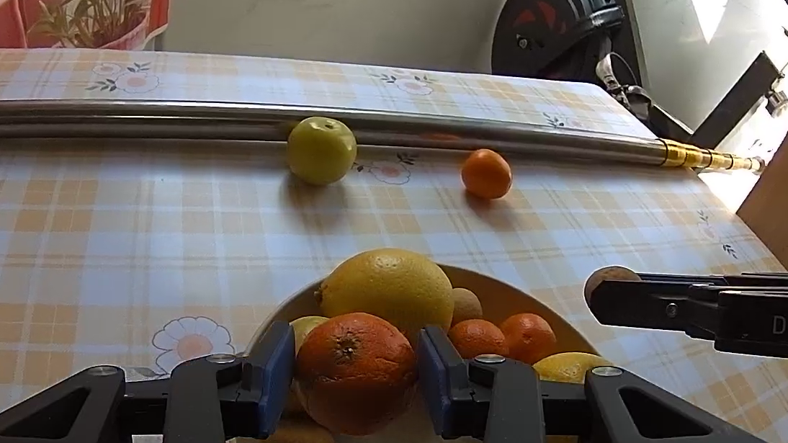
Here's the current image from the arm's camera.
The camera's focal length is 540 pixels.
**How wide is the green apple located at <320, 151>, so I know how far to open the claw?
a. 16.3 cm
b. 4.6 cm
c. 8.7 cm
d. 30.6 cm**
b

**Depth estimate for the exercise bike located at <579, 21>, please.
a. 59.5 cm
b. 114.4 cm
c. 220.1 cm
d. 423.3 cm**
b

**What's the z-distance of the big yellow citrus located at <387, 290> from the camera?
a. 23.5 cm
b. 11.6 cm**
a

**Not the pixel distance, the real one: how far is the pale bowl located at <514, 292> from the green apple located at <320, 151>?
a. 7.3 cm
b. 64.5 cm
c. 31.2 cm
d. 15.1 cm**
d

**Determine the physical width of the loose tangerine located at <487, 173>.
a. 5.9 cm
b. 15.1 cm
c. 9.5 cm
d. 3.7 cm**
d

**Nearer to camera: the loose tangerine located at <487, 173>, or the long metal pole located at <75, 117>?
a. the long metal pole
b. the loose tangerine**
a

